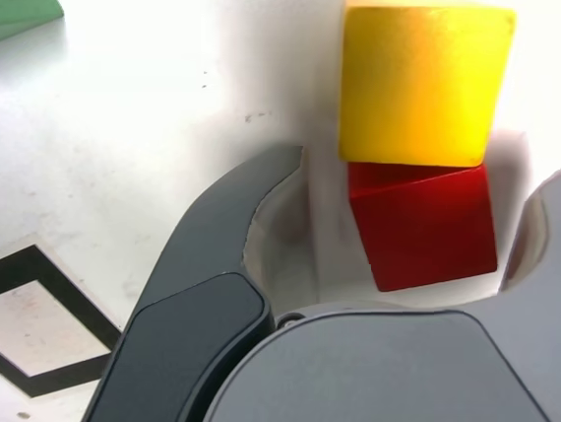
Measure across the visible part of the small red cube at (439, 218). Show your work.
Actual size ≈ 3.9 cm
Edge pixels: (358, 228), (491, 212)
Size in the image = √((491 − 358)² + (228 − 212)²) = 134 px
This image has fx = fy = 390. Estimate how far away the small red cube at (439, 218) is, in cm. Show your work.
Distance from the camera = focal length × actual size / size in the image = 390 × 3.9 / 134 = 11.4 cm
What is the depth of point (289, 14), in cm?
12.8
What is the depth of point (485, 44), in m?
0.092
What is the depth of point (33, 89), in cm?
14.8
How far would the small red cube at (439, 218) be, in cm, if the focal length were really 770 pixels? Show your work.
Distance from the camera = focal length × actual size / size in the image = 770 × 3.9 / 134 = 22.4 cm
